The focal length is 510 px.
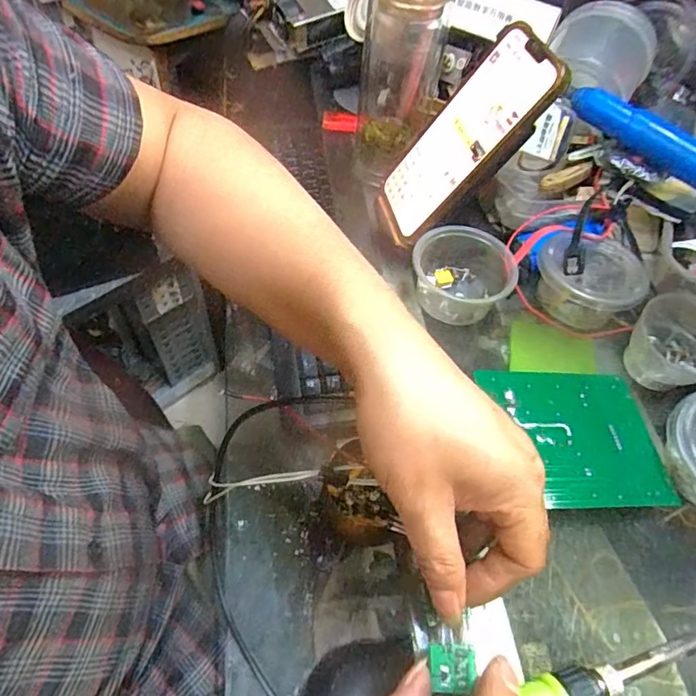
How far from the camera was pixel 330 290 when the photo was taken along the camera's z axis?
10.48 inches

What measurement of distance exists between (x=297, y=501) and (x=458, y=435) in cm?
24.0

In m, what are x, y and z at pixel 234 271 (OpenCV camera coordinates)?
(-0.074, -0.050, 0.333)

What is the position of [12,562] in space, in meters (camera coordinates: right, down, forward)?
(-0.167, 0.107, 0.256)

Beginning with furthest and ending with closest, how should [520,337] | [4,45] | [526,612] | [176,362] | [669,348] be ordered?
[176,362]
[520,337]
[669,348]
[526,612]
[4,45]

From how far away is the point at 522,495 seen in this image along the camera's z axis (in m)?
0.237

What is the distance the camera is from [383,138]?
47.0 cm

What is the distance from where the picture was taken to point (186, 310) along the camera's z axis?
3.576 feet

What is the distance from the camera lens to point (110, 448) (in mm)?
346

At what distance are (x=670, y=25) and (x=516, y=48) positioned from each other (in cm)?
19.5

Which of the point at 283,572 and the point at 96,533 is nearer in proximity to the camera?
the point at 96,533

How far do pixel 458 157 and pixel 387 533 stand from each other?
0.994 feet

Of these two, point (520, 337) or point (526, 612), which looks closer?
point (526, 612)

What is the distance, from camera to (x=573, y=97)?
0.422 meters

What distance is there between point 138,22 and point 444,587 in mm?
716

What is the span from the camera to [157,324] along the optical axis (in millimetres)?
1075

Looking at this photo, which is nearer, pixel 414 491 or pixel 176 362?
pixel 414 491

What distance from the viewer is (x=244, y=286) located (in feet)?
1.097

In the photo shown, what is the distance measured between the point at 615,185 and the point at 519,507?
0.320 meters

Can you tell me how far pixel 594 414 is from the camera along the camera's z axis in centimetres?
34.9

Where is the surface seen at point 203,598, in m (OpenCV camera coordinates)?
(-0.126, 0.219, 0.453)

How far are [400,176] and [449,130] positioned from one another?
0.056 metres

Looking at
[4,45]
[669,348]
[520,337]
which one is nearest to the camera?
[4,45]
